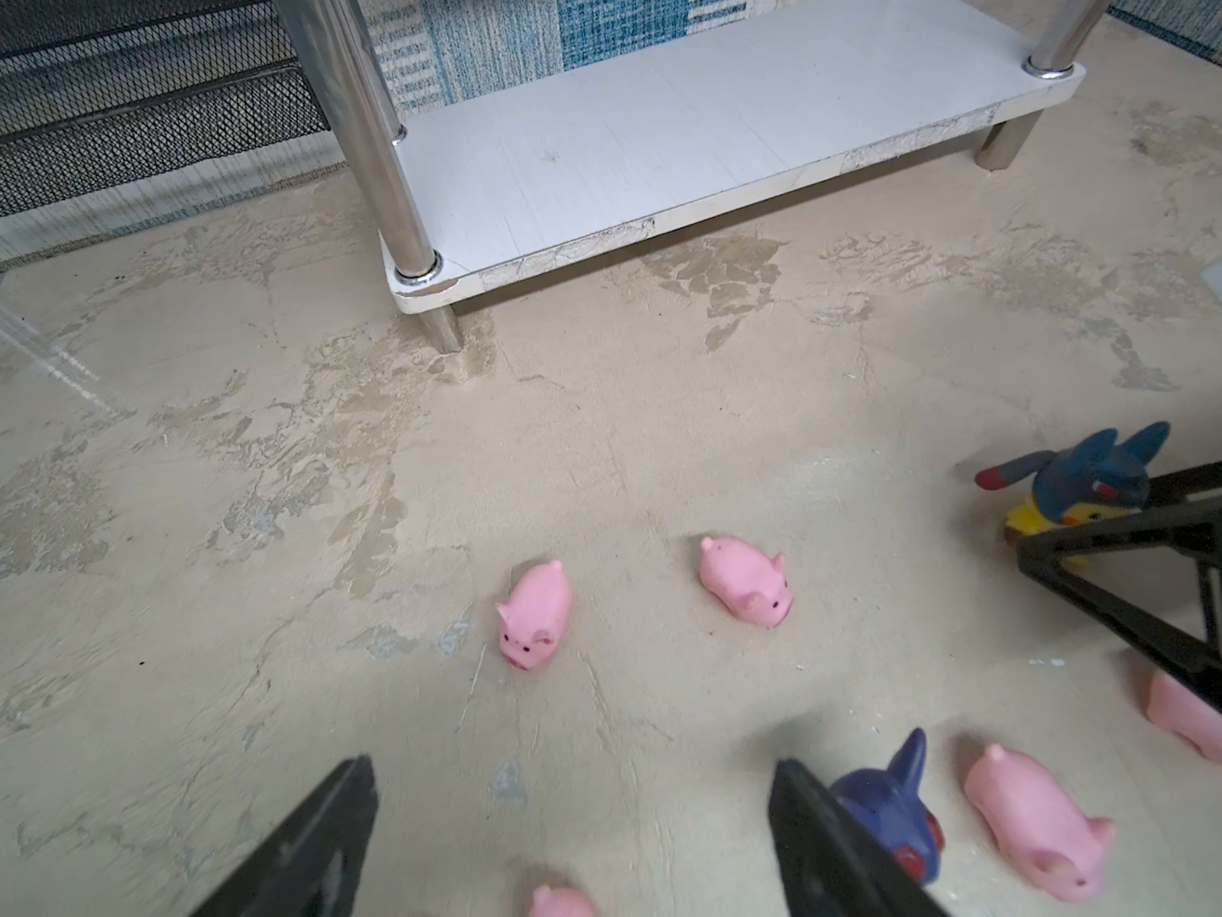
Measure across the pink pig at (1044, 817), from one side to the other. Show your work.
True size ≈ 3.1 cm
Edge pixels: (1011, 860), (1065, 792)
Size in the image = √((1065 - 1011)² + (860 - 792)²) = 87 px
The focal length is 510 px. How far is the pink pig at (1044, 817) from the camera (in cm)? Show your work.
Distance = focal length × true size / size in the image = 510 × 3.1 / 87 = 18.2 cm
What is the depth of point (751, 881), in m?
0.208
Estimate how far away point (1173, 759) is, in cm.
21.4
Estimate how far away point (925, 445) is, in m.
0.298
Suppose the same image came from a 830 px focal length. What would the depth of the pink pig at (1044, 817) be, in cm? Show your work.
Distance = focal length × true size / size in the image = 830 × 3.1 / 87 = 29.6 cm
